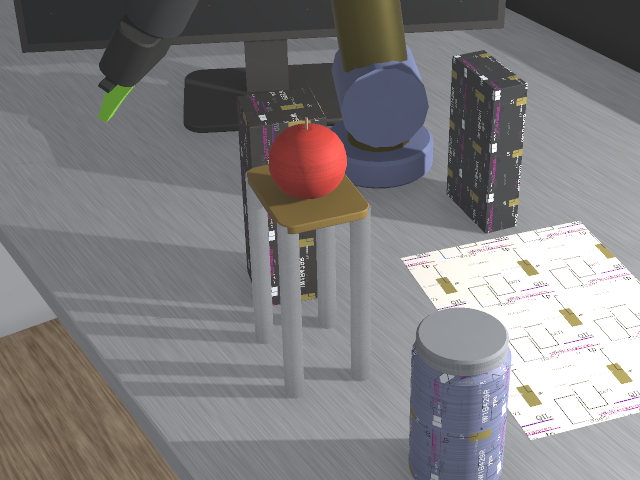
What's the length of the vector from the monitor at (240, 25) to the box at (486, 140)?
a. 1.10 meters b. 0.68 meters c. 0.42 meters d. 1.77 meters
=> c.
What's the length of the vector from the jar at (459, 396) to pixel (513, 469)?
a. 0.59 meters b. 0.13 meters c. 1.26 meters d. 0.28 meters
=> b.
What's the length of the vector from pixel (394, 169) to pixel (25, 102)?
a. 0.09 meters b. 0.30 meters c. 0.17 meters d. 0.53 meters
=> d.
What's the length of the vector from pixel (491, 305) to pixel (421, 130)?
a. 0.16 meters b. 0.59 meters c. 0.31 meters
=> c.
What's the length of the vector from pixel (617, 324) to pixel (237, 168)?
a. 0.26 meters b. 0.50 meters
=> b.
How much greater is the camera distance to the monitor at (240, 25) than to the box at (486, 140)?
a. 0.27 meters b. 0.56 meters
=> a.
Quick one: depth of the jar at (459, 396)?
a. 0.91 meters b. 0.58 meters
=> a.
Work out how far pixel (617, 324) is from the camera's viewpoint.
a. 11.57 meters b. 5.38 meters c. 2.50 meters d. 1.16 meters
=> d.
